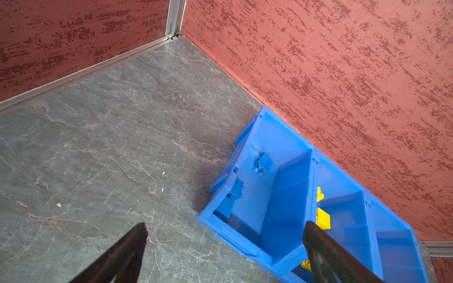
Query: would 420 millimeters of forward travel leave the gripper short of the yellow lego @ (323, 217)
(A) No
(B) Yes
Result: A
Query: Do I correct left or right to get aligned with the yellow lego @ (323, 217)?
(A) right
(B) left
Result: A
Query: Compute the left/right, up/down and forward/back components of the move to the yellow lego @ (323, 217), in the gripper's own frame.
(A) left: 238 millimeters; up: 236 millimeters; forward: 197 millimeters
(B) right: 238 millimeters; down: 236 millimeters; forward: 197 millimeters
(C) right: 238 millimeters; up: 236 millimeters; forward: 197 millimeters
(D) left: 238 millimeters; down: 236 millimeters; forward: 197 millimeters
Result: B
